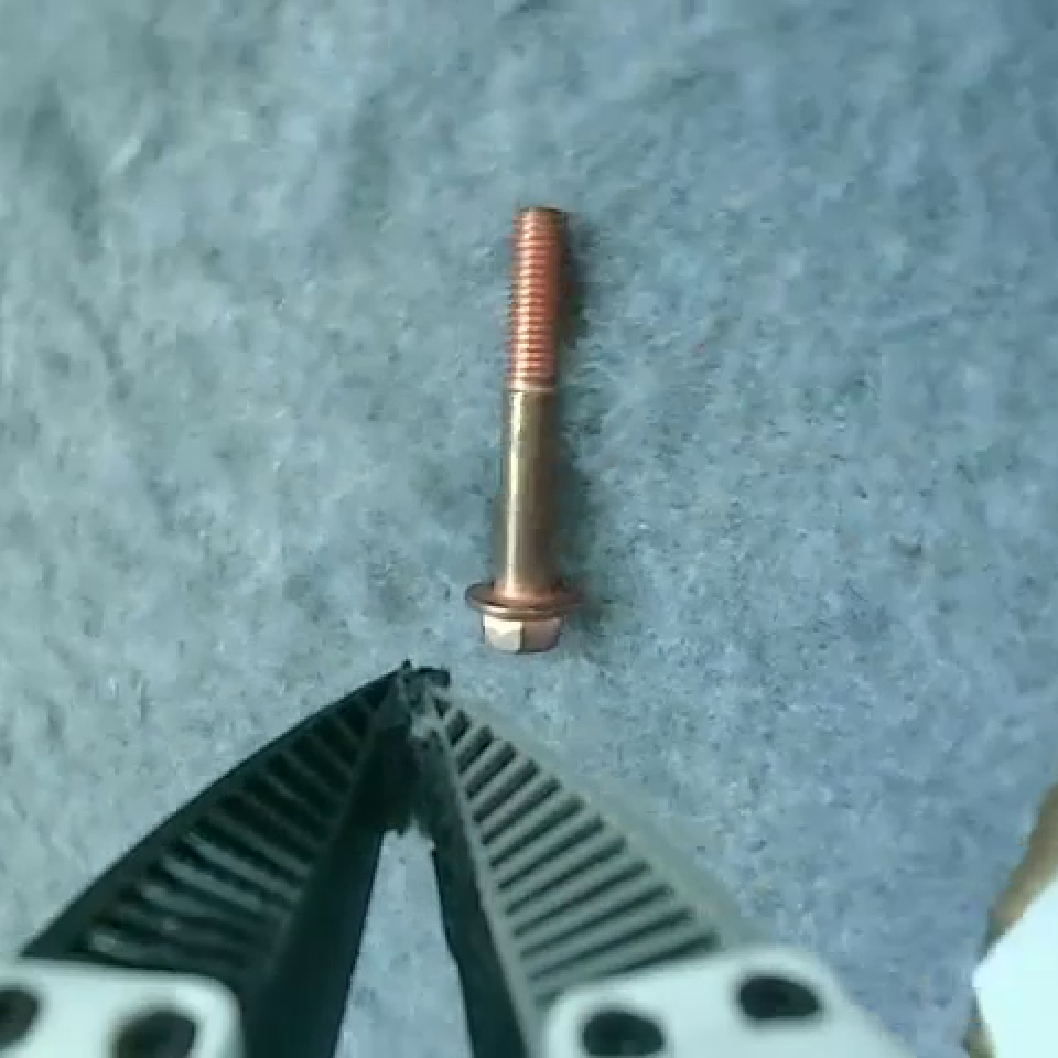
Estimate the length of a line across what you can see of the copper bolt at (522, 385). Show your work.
Real span ≈ 7.5 cm
Edges: (522, 210), (522, 651)
Span in the image = 651 - 210 = 441 px
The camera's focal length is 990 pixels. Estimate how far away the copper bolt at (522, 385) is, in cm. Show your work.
Distance = focal length · real span / span in the image = 990 · 7.5 / 441 = 16.8 cm
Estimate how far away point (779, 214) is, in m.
0.16
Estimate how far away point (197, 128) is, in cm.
17.7
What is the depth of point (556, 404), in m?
0.17
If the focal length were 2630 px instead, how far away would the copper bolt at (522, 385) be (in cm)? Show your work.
Distance = focal length · real span / span in the image = 2630 · 7.5 / 441 = 44.7 cm
